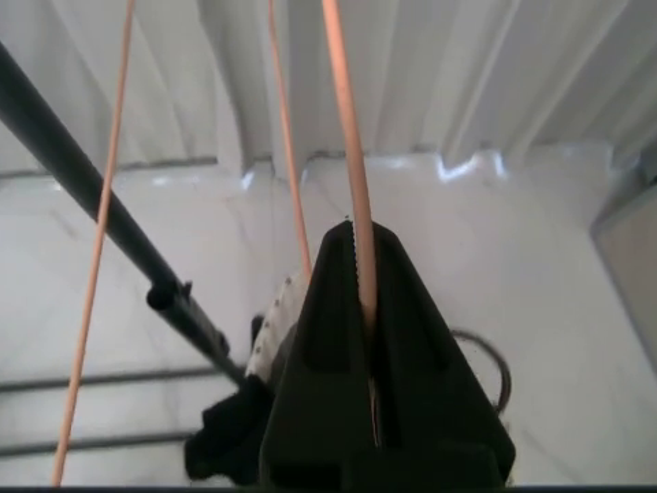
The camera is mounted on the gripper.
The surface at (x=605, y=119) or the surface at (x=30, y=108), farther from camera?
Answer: surface at (x=605, y=119)
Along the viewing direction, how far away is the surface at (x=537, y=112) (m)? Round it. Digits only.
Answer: 1.2
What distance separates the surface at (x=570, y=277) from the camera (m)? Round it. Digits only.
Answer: 1.2
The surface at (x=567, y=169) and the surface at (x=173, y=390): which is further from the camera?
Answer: surface at (x=567, y=169)
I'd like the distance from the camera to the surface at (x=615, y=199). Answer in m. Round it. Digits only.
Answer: 1.3
